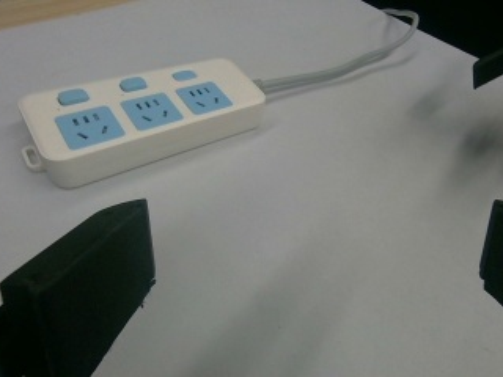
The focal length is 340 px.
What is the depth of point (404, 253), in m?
0.25
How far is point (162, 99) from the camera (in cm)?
25.5
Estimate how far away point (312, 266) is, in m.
0.23
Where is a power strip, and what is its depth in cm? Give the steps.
Pixel: (109, 124)
Endpoints: (33, 144), (264, 98)
Apparent size = sqrt((264 - 33)^2 + (144 - 98)^2) = 236 px
Real size: about 16.4 cm
Depth = focal length * real size / apparent size = 340 * 16.4 / 236 = 23.6 cm
